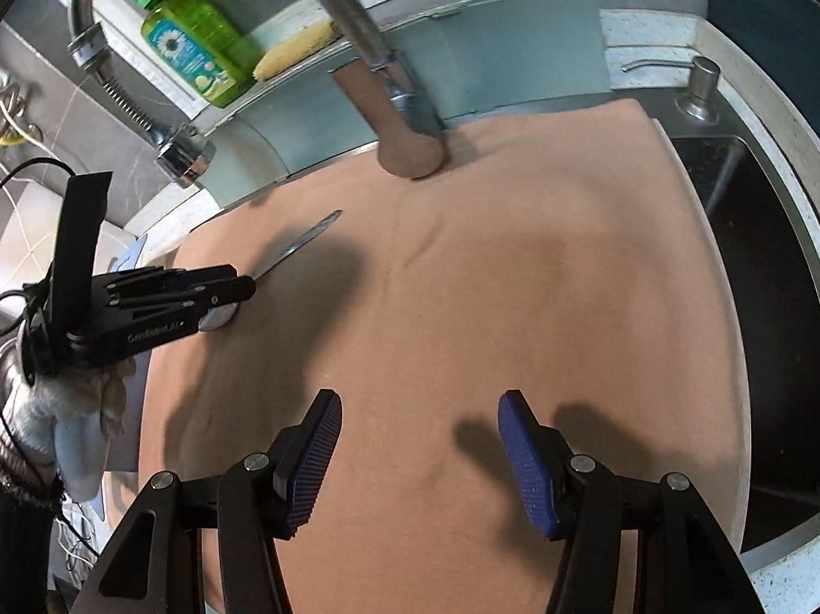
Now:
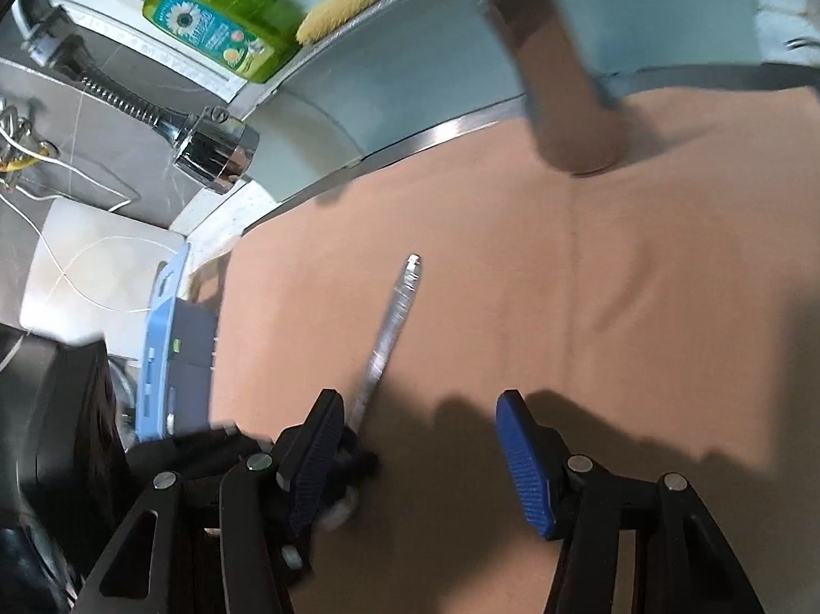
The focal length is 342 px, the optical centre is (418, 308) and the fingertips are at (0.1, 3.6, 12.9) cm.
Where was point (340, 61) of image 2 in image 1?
[281, 98]
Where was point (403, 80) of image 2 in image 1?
[323, 116]
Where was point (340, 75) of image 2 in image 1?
[279, 109]
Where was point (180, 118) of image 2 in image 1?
[165, 128]
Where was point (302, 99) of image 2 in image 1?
[249, 126]
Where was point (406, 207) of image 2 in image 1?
[307, 205]
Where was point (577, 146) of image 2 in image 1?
[407, 160]
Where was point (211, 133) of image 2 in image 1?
[185, 143]
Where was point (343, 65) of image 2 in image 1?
[283, 101]
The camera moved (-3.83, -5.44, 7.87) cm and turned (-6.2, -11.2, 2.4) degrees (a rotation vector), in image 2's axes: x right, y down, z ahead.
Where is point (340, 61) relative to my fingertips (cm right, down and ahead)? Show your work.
In image 1: (281, 98)
Lens distortion: too large to triangulate
Depth by eye ≈ 18.7 cm
Right of the camera ≈ -5.4 cm
Down from the camera ≈ -17.2 cm
Offset = (right, down, depth) - fingertips = (-5.4, -17.2, 18.7) - (0.1, 3.6, 12.9) = (-5.5, -20.8, 5.8) cm
If I closed now, would that point be between the fingertips? no
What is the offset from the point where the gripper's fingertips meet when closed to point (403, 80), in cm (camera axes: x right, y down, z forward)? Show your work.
In image 1: (323, 116)
Lens distortion: too large to triangulate
Depth by eye ≈ 20.5 cm
Right of the camera ≈ -1.1 cm
Down from the camera ≈ -16.4 cm
Offset = (right, down, depth) - fingertips = (-1.1, -16.4, 20.5) - (0.1, 3.6, 12.9) = (-1.2, -20.0, 7.6) cm
If I closed now, would that point be between the fingertips? no
